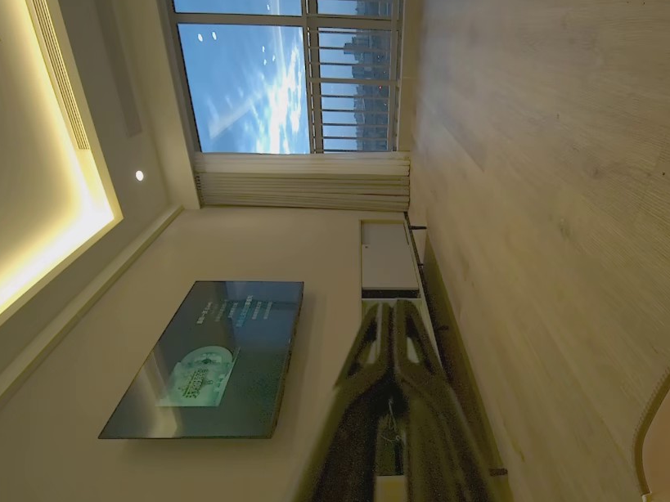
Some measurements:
depth reading for the spot at (507,168) ... 1.35 meters
the spot at (142,100) distance from viewpoint ... 3.86 meters
the spot at (156,340) depth from viewpoint ... 2.55 meters
the spot at (510,27) distance from lens ... 1.31 meters
distance from camera to the spot at (520,73) ... 1.22 meters
distance from camera to the spot at (31,148) ... 3.05 meters
measured distance the spot at (142,100) to the spot at (510,27) ... 3.47 meters
the spot at (370,222) depth ... 2.94 meters
